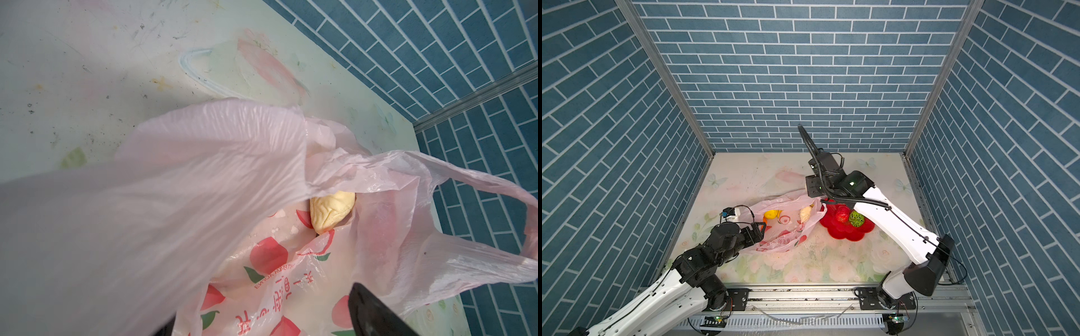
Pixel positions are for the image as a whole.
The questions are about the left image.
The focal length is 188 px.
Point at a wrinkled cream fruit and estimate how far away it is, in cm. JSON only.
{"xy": [331, 211], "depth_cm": 24.3}
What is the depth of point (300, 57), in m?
0.447
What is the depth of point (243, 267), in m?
0.204
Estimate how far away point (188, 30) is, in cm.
29.7
